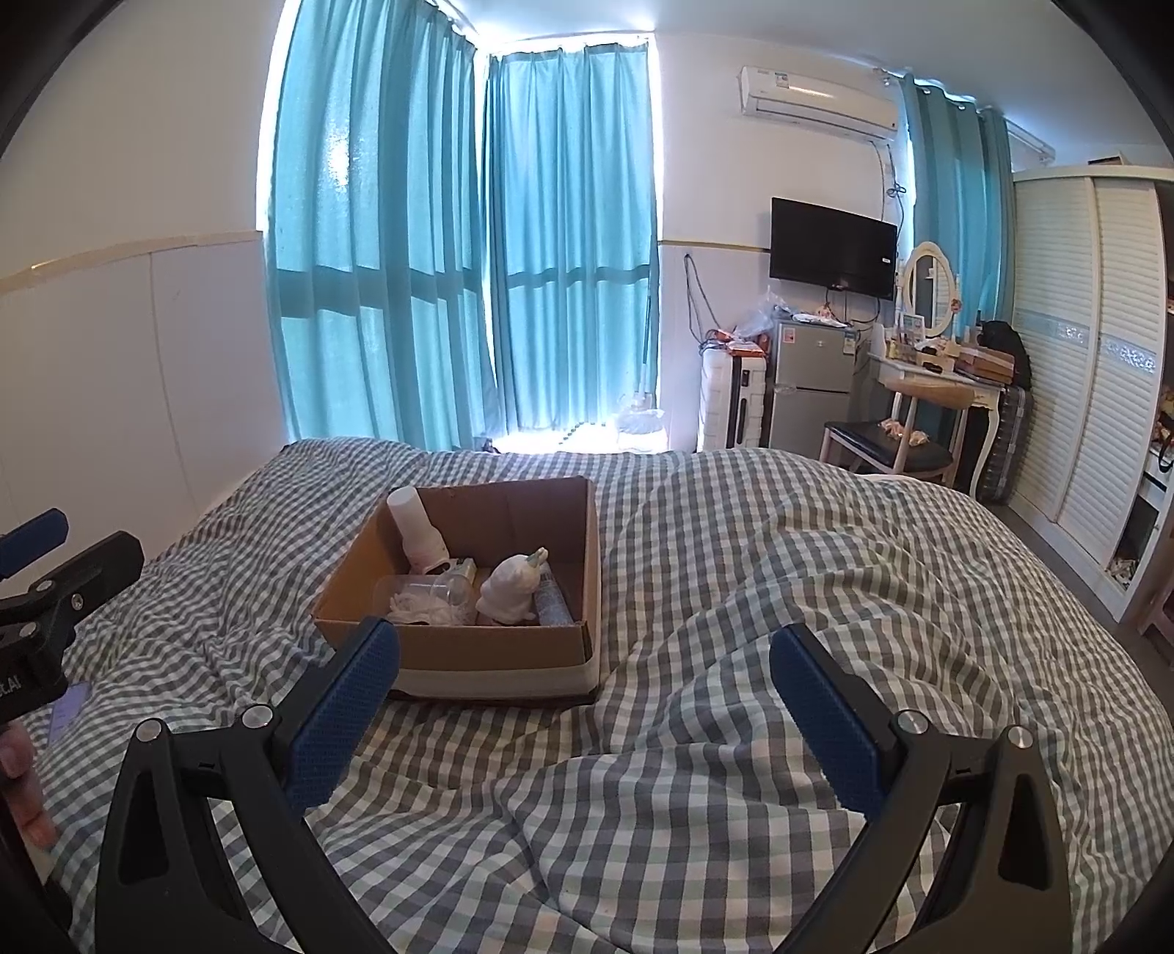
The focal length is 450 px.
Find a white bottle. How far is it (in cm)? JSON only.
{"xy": [507, 594], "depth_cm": 38.3}
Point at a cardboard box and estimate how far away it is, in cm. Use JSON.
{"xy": [483, 521], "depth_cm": 46.8}
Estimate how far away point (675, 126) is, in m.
1.746
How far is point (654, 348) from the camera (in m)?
2.342
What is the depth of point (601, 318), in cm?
237.4
